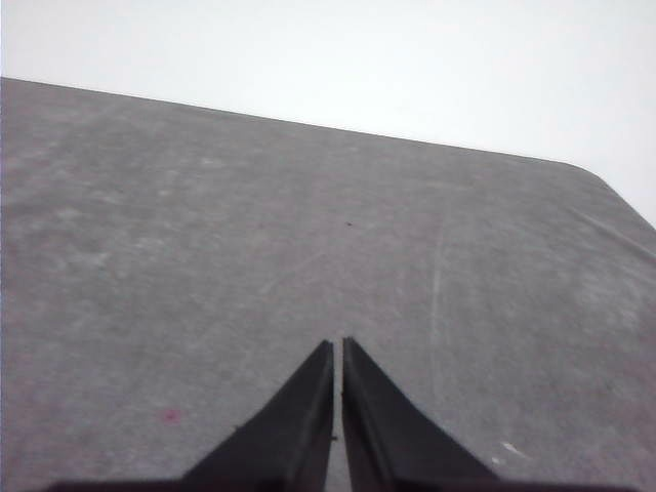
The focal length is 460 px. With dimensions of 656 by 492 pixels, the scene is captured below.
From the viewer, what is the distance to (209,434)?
25.1cm

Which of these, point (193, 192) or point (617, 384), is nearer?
point (617, 384)

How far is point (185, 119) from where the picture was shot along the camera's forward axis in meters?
0.647

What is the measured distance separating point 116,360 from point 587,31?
2.231 ft

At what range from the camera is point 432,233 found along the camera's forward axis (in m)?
0.475

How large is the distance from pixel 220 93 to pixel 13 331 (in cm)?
49.0

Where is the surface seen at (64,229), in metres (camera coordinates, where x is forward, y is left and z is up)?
(0.387, 0.226, 0.013)

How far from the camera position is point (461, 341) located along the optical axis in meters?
0.342

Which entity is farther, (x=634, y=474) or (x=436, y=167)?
(x=436, y=167)

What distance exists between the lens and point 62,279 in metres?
0.336

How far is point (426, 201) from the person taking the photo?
0.539 meters

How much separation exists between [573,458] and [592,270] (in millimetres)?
241

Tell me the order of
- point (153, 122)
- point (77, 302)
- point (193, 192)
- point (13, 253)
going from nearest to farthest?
1. point (77, 302)
2. point (13, 253)
3. point (193, 192)
4. point (153, 122)

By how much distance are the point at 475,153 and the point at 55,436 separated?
2.090ft

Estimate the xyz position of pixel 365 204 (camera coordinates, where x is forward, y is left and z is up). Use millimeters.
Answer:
(508, -31, 44)

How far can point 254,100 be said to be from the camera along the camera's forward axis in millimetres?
694

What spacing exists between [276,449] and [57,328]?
280 millimetres

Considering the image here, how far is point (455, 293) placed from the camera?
0.393 meters

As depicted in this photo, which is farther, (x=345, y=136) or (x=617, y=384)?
(x=345, y=136)

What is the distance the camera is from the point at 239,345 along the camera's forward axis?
0.307 metres

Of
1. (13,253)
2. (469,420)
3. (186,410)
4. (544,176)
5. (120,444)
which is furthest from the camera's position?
(544,176)

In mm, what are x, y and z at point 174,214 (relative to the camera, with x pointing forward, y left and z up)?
(431, 150, 28)

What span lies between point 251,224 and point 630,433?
0.333m
